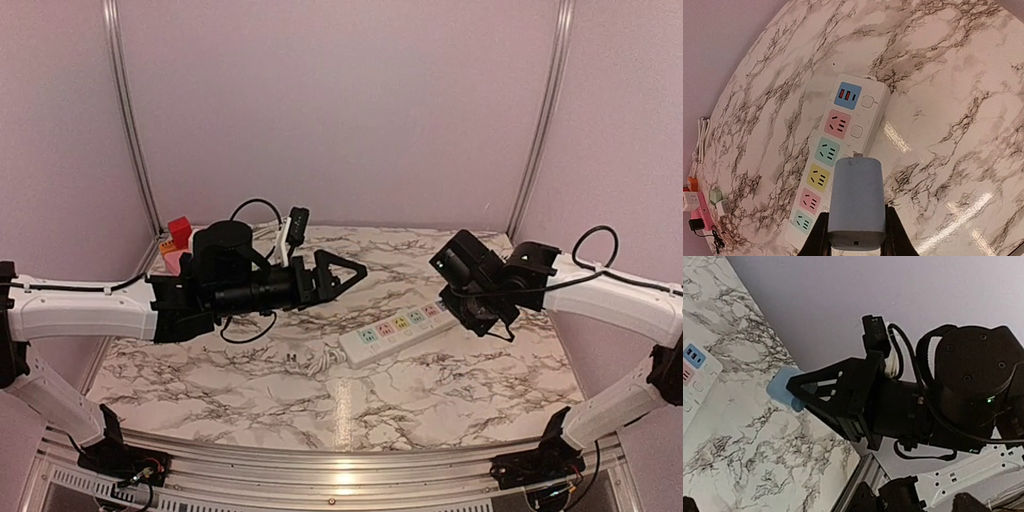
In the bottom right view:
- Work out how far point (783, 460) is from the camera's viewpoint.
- Around 49.1 cm.
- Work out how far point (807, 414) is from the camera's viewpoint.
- Around 62.4 cm.
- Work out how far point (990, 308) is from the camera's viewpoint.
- Around 59.0 cm.
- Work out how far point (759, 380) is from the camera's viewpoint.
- Around 54.8 cm.
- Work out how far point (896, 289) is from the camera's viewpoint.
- Around 63.2 cm.
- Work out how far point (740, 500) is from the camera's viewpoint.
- Around 37.2 cm.
